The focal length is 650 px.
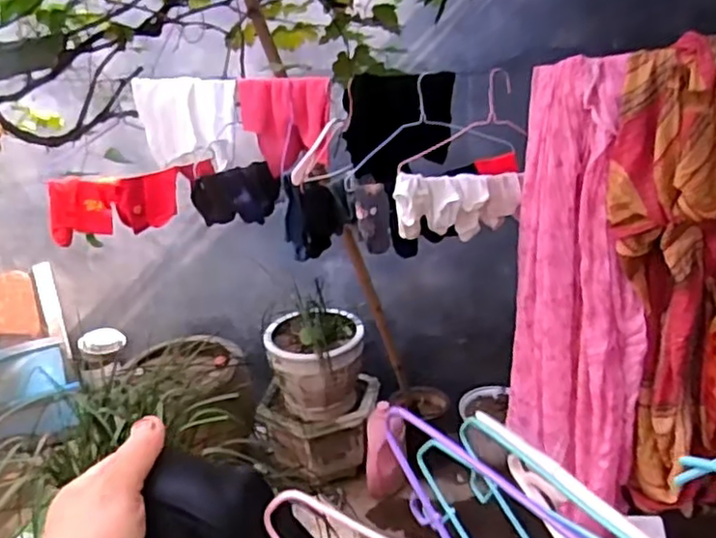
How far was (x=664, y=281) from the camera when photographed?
1.141 meters

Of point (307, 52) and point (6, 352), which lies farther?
point (6, 352)

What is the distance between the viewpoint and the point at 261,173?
1454 millimetres

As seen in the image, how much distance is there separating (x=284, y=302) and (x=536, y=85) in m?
1.472

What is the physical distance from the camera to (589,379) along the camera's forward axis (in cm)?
122.7

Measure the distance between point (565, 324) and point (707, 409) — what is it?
28.6 centimetres

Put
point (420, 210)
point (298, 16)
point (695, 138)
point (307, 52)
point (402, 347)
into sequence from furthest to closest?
1. point (402, 347)
2. point (307, 52)
3. point (298, 16)
4. point (420, 210)
5. point (695, 138)

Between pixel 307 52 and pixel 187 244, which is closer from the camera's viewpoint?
pixel 307 52

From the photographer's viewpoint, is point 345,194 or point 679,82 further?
point 345,194

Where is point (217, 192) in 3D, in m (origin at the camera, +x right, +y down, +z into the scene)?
(-0.280, -0.154, 1.308)

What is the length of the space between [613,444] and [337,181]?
72.6cm

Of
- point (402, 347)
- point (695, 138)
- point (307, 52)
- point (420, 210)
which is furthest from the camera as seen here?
point (402, 347)

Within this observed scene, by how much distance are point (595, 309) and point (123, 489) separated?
3.402 feet

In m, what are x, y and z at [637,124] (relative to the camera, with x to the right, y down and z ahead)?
(0.455, -0.235, 1.065)

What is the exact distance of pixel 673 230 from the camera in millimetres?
1062

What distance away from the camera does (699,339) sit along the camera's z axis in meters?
1.143

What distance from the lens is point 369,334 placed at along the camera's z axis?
7.830ft

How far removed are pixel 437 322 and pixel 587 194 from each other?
4.587ft

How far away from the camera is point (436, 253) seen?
2329 mm

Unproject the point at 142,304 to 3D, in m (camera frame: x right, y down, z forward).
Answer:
(-0.892, 0.146, 2.706)

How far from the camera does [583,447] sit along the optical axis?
126.2 cm

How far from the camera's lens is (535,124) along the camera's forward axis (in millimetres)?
1166

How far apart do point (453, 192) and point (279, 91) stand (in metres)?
0.423
